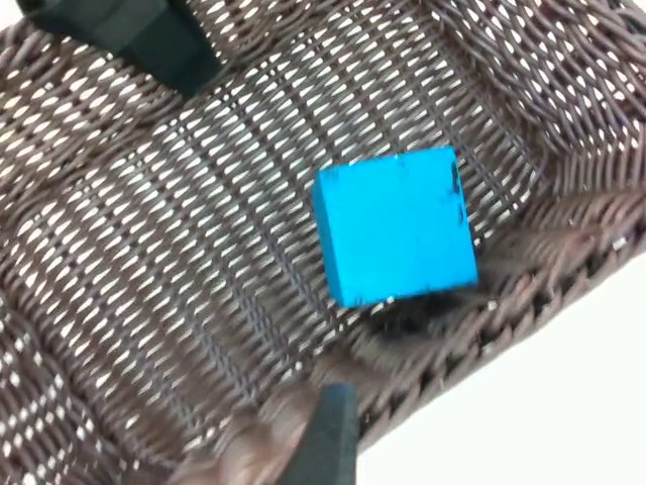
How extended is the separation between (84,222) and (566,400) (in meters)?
0.275

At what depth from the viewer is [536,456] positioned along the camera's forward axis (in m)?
0.339

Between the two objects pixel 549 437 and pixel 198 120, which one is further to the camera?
pixel 549 437

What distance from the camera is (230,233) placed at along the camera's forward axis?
11.88 inches

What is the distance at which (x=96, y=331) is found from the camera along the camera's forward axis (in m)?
0.293

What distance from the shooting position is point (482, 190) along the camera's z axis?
0.308 meters

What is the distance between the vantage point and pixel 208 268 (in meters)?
0.299

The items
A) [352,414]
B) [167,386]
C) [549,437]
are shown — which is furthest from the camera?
[549,437]

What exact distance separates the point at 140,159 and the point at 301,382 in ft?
0.449

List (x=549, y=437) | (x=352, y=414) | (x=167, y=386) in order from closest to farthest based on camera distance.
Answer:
(x=352, y=414) < (x=167, y=386) < (x=549, y=437)

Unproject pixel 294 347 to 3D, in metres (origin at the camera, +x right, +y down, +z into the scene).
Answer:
(-0.013, 0.041, 0.289)

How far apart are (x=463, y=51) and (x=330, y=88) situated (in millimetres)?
71

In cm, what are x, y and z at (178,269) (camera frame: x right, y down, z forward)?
(-7.0, 0.5, 30.0)

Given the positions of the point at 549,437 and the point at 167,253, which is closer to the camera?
the point at 167,253

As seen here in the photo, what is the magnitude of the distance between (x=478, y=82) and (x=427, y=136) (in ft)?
0.128

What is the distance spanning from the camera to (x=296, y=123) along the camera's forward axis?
313 millimetres

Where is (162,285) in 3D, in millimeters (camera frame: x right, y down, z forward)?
(-77, 12, 298)

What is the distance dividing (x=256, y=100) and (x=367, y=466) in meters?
0.205

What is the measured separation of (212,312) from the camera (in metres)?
0.295

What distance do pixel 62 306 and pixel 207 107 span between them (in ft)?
0.395

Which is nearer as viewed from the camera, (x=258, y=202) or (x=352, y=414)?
(x=352, y=414)

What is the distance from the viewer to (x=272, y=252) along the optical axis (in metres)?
0.300

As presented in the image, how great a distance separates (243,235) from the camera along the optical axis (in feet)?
0.989
